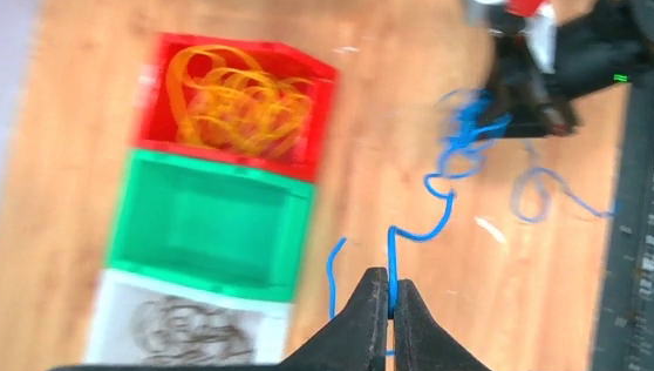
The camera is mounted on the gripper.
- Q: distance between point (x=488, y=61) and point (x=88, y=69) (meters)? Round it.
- 0.48 m.
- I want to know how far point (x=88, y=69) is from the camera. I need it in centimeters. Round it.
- 67 cm.
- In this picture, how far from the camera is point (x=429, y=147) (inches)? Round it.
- 21 in.
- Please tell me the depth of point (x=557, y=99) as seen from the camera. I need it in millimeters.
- 336 mm.
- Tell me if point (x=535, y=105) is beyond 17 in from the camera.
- No.
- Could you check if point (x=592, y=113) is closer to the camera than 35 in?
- Yes.
